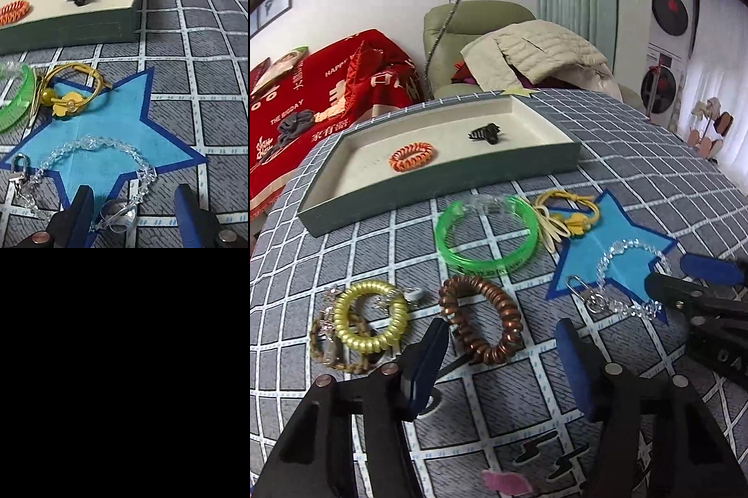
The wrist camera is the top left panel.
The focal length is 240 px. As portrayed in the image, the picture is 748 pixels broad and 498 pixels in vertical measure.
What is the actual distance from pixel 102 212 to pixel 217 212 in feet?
0.208

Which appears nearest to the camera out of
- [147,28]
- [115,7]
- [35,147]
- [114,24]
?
[35,147]

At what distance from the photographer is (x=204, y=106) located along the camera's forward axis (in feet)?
0.520

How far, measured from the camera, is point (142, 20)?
0.228 m

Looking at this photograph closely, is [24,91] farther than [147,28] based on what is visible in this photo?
No

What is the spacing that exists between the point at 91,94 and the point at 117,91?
0.074 ft

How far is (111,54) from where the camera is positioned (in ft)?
0.655

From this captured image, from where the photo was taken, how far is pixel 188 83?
172 millimetres

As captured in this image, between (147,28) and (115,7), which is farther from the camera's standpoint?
(115,7)

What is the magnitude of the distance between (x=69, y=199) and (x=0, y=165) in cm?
6.0

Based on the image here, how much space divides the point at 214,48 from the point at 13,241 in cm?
21.2

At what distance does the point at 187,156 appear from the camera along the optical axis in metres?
0.138

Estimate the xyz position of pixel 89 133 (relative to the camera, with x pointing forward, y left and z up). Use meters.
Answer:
(0.155, 0.023, -0.007)

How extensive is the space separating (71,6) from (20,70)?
0.114m

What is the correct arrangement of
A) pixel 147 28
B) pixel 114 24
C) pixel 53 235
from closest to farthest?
1. pixel 53 235
2. pixel 114 24
3. pixel 147 28

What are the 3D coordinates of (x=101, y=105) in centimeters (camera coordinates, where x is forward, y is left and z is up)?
(16.7, 1.6, 1.3)

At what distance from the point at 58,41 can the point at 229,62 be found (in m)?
0.154

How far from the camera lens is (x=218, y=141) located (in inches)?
5.57

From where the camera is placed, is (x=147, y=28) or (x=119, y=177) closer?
(x=119, y=177)

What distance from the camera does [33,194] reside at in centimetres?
13.4

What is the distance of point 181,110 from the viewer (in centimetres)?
15.8

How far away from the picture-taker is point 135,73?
0.601 ft

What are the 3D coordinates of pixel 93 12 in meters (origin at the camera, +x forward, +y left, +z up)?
(0.181, 0.025, 0.092)
